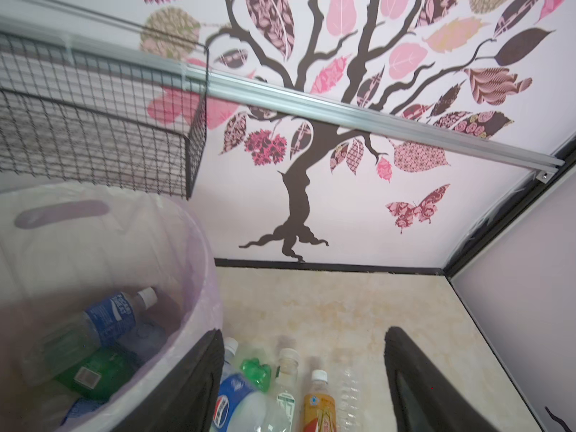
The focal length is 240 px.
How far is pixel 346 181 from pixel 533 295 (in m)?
0.587

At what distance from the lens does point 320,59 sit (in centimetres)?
38.6

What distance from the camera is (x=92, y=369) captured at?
0.388 metres

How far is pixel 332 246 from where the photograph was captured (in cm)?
71.7

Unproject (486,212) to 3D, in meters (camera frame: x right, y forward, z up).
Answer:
(0.615, 0.711, 0.010)

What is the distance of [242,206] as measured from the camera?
1.896 feet

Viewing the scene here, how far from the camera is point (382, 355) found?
56.8 cm

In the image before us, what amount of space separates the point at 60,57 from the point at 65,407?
1.478 ft

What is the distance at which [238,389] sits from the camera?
40.8 centimetres

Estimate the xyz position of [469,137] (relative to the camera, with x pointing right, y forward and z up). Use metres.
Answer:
(0.378, 0.473, 0.152)

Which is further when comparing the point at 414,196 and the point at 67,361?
the point at 414,196

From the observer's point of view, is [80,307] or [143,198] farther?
[80,307]

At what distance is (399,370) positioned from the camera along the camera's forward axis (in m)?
0.081

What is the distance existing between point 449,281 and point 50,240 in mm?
1017

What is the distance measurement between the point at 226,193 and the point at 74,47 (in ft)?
1.014

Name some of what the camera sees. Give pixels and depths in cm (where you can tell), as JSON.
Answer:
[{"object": "black wire mesh basket", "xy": [64, 130]}, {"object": "bin", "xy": [64, 243], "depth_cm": 35.2}, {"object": "blue-labelled Pocari Sweat bottle", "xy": [109, 318], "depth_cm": 38.9}, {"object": "dark green bottle", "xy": [102, 373], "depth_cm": 39.3}]

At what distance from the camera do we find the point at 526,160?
528 mm

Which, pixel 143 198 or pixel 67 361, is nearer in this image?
pixel 143 198
